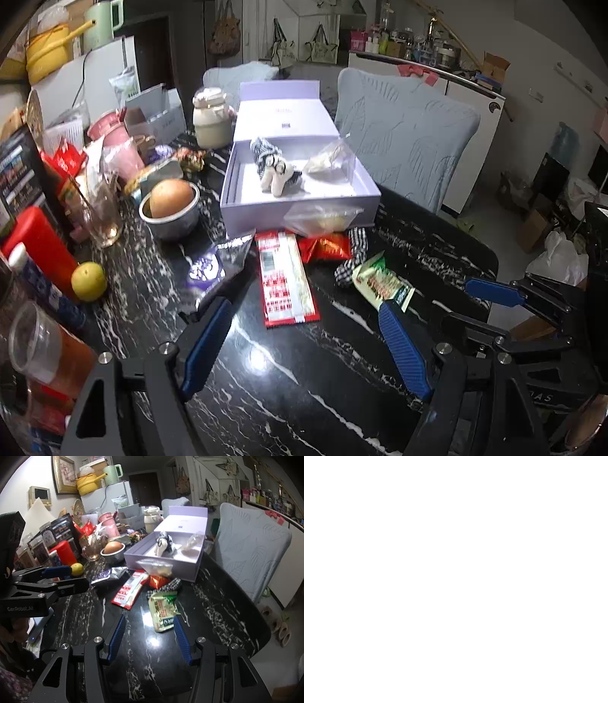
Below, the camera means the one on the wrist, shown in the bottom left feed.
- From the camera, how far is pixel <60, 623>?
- 0.253 m
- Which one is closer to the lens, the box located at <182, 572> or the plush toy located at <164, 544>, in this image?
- The box
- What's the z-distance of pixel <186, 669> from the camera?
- 0.149 m
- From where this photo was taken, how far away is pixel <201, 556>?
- 0.372 m
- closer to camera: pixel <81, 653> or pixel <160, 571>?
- Pixel <81, 653>
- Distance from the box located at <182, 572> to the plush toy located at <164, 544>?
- 0.131 m
